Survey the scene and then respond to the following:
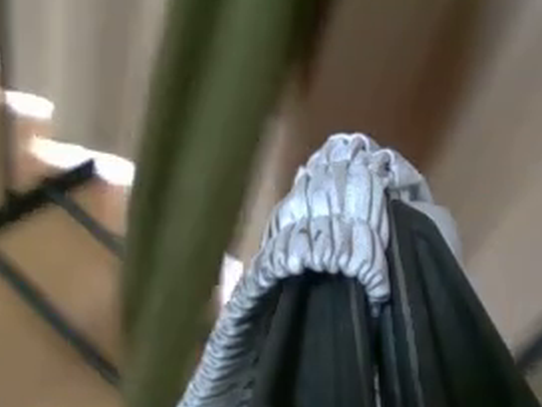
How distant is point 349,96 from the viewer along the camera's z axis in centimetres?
75.2

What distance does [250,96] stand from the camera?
566 millimetres

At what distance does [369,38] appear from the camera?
0.699m

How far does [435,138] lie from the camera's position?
0.725 meters

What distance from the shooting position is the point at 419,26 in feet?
2.182

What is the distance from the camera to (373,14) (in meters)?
0.681

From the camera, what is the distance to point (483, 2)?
62.0 centimetres

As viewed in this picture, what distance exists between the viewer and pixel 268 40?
0.540 meters

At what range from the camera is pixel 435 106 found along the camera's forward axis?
0.704 m
